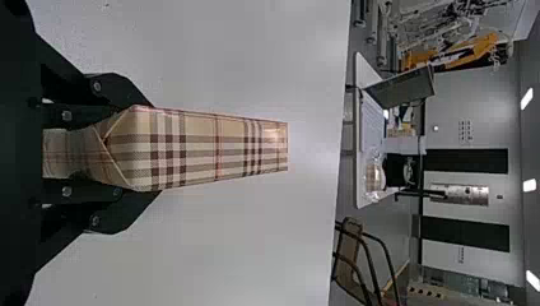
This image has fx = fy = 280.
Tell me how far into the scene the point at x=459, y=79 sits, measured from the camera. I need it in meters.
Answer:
That's 6.747m.
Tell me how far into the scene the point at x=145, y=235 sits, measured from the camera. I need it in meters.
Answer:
That's 0.206m.
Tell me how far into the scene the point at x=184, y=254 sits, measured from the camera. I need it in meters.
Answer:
That's 0.236m.
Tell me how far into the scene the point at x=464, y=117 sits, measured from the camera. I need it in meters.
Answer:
That's 6.618m.
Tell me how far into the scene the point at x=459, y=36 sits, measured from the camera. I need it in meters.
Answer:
That's 4.177m.
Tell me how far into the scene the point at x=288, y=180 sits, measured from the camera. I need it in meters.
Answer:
That's 0.387m.
